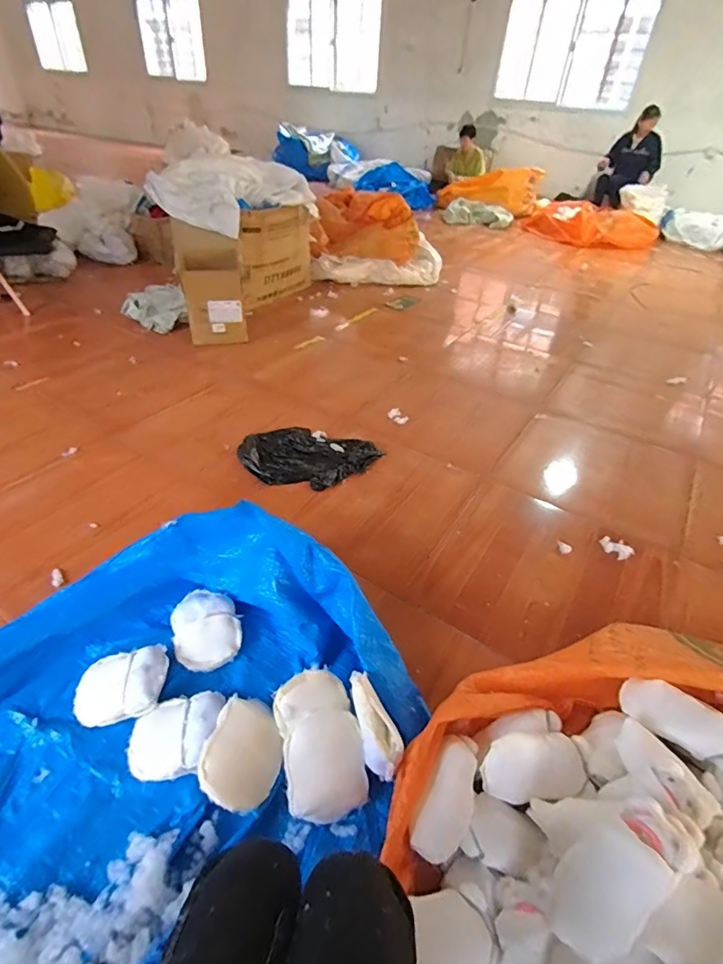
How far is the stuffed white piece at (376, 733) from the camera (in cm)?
83.2
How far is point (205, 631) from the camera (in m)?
1.014
